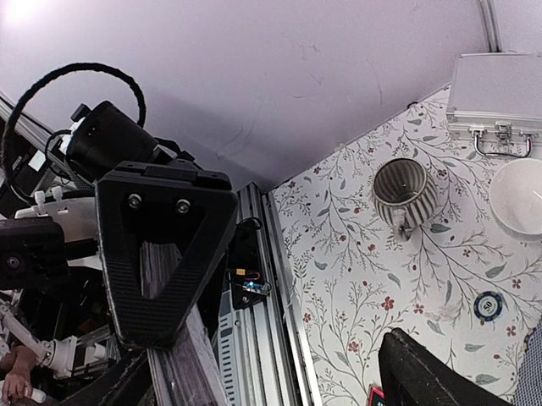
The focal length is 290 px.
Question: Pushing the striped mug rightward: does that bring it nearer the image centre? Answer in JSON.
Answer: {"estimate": "no"}

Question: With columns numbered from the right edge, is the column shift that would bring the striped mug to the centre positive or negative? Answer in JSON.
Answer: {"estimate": "positive"}

